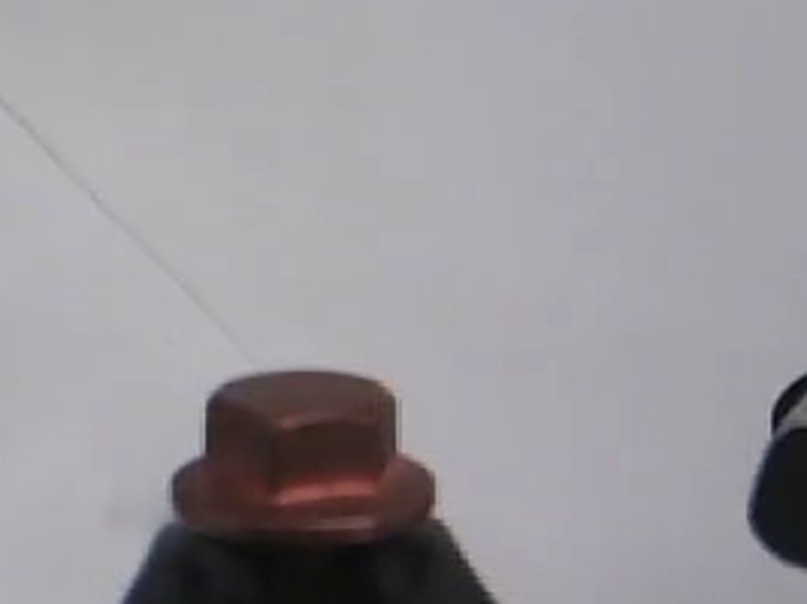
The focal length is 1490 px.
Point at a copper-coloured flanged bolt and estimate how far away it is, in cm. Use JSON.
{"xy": [297, 466], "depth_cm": 10.8}
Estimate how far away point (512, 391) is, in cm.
65.2
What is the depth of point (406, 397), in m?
0.674
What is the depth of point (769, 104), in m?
0.589
